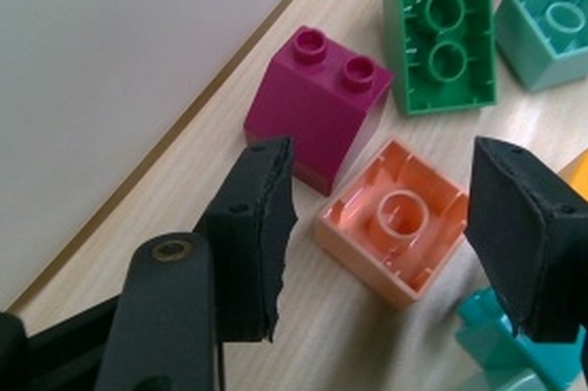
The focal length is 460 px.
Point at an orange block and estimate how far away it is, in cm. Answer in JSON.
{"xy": [392, 220], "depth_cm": 12.3}
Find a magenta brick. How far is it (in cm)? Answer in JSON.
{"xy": [318, 104], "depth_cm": 12.6}
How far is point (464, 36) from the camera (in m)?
0.157
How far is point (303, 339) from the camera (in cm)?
12.3
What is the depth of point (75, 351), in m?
0.060
